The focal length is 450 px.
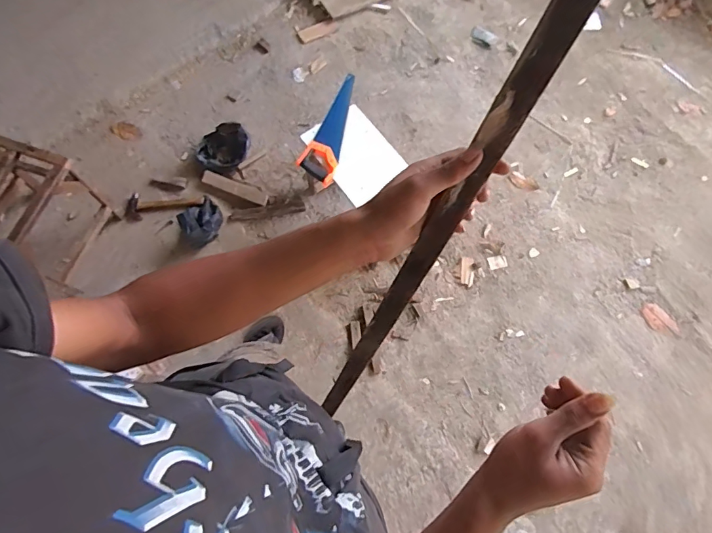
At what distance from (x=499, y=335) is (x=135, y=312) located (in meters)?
1.333

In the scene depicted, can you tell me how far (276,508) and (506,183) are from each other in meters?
1.583

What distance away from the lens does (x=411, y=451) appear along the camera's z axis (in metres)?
1.375

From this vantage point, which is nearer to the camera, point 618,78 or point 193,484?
point 193,484

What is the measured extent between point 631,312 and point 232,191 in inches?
57.59

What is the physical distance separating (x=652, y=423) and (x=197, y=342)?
4.917ft

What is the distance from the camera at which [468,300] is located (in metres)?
1.550

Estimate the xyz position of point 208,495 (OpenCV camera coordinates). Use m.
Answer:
(-0.089, 0.138, 0.272)

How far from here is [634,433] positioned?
4.571 ft

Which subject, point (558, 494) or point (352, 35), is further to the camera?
point (352, 35)

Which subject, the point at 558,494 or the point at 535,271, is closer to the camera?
the point at 558,494

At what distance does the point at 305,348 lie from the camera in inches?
58.28

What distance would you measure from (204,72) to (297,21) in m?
0.442

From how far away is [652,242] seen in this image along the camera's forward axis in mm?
1651

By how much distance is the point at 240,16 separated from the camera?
1.831 m

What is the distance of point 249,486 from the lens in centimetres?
32.0

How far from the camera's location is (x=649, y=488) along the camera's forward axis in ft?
4.413

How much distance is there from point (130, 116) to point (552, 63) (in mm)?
1745

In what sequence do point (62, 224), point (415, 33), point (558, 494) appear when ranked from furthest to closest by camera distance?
1. point (415, 33)
2. point (62, 224)
3. point (558, 494)

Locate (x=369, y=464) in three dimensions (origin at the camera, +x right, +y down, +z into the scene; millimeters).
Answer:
(41, 600, 1367)

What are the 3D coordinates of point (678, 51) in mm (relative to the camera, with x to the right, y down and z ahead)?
(1367, -914, 1917)

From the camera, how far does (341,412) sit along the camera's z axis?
1428mm

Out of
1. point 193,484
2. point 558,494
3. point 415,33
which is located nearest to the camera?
point 193,484
